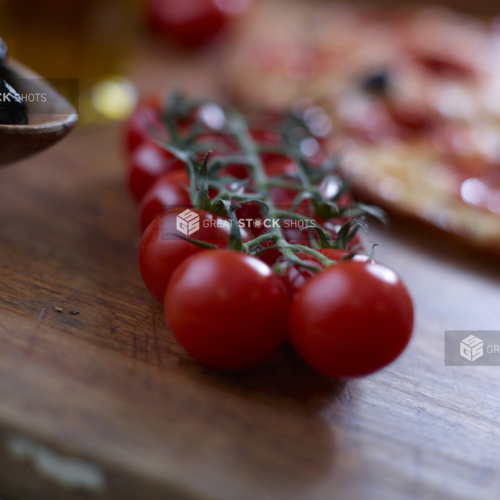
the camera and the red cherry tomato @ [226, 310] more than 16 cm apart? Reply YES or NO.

YES

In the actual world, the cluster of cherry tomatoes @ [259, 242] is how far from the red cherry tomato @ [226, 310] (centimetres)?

About 2.2 cm

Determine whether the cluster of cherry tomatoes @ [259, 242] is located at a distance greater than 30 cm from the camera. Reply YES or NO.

NO

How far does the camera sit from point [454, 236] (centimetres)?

About 32.4 cm

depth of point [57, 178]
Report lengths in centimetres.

About 31.7 cm

